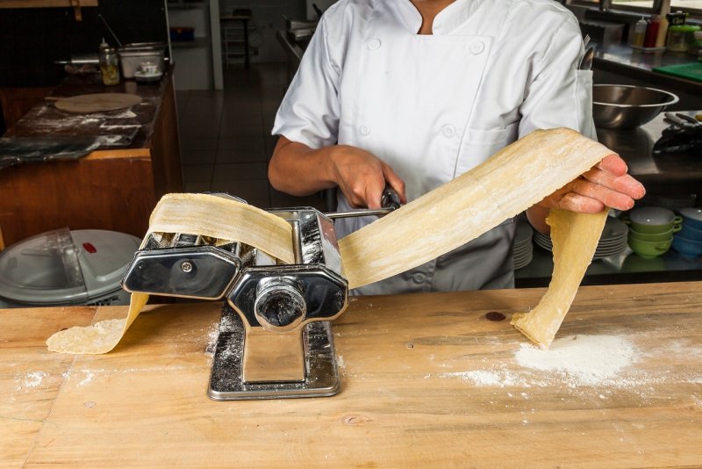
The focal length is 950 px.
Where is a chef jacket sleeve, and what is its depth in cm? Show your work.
Location: (312, 97)
Edge pixels: (304, 143), (326, 15)
Span in pixels = √((326 − 304)² + (143 − 15)²) = 130 px
True span ≈ 21.5 cm
Depth = focal length × true span ÷ span in pixels = 950 × 21.5 ÷ 130 = 157.1 cm
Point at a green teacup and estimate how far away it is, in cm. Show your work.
Location: (652, 220)
Edge pixels: (622, 219), (682, 220)
Span in pixels = √((682 − 622)² + (220 − 219)²) = 60 px
True span ≈ 12.9 cm
Depth = focal length × true span ÷ span in pixels = 950 × 12.9 ÷ 60 = 204.2 cm
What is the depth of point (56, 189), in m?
2.084
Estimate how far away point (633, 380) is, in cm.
123.3
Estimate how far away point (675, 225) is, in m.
2.111
